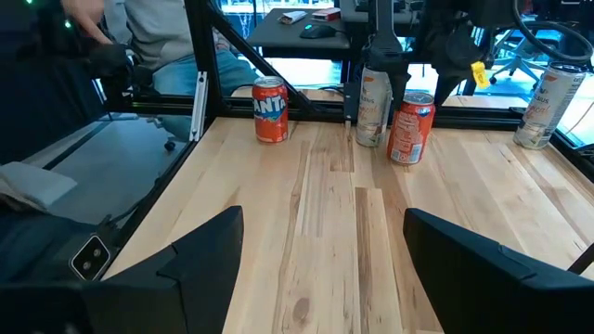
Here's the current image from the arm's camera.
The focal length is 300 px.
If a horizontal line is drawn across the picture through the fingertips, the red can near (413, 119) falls above it.
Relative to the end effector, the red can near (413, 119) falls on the right.
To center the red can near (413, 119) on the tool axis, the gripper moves 0.168 m right and 0.043 m down.
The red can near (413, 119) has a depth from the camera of 0.487 m.
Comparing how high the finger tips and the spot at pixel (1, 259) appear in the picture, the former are higher.
